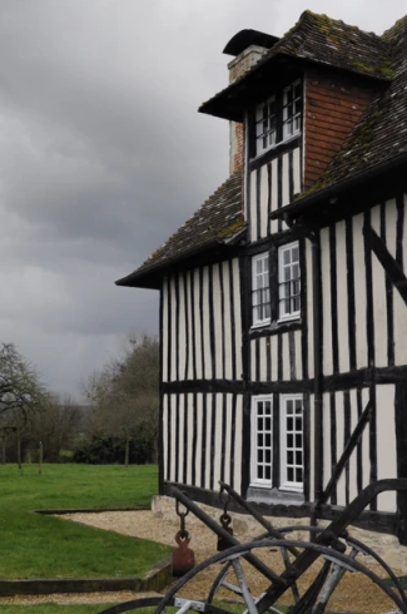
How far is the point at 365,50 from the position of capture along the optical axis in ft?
42.4

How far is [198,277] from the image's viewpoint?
14292 millimetres

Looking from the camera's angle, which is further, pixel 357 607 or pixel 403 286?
pixel 403 286

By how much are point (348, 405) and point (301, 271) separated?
2.33m

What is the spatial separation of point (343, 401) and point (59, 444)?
30.2 m

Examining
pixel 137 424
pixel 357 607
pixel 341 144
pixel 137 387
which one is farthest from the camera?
pixel 137 387

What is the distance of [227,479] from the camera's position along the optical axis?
13.0m

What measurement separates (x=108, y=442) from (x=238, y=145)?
22064 millimetres

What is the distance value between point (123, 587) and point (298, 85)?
8.12 m

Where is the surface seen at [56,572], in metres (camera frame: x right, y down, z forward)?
(-1.83, 3.31, 9.00)

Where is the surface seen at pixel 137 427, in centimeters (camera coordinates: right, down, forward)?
(-314, 572, 3461)

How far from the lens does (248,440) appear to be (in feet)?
41.9

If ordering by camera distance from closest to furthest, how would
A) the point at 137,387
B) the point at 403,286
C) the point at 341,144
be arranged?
the point at 403,286, the point at 341,144, the point at 137,387

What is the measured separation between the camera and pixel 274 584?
349 centimetres

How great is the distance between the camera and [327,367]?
36.0 ft

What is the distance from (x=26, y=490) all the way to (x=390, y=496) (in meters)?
13.7

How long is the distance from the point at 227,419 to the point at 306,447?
236cm

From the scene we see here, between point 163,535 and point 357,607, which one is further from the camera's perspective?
point 163,535

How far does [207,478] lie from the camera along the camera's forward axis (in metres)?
13.7

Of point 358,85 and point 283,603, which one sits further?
point 358,85

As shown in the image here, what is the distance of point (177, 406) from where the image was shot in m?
14.8

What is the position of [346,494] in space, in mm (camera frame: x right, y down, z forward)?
(2029, 2663, 10414)

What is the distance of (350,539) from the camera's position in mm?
3538
